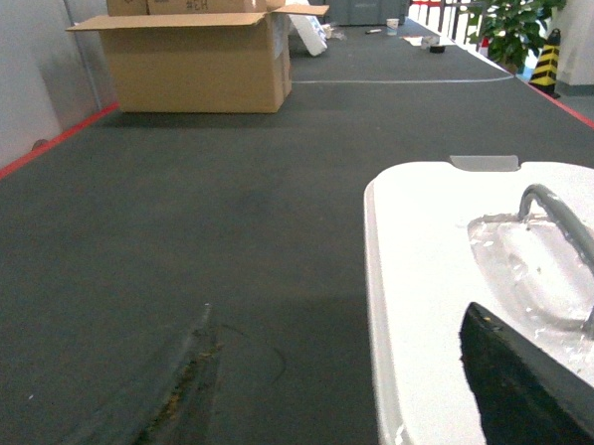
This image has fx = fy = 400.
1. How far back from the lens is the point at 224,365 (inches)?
15.5 in.
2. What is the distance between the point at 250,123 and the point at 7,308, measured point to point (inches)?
27.7 in.
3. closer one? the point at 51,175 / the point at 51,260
The point at 51,260.
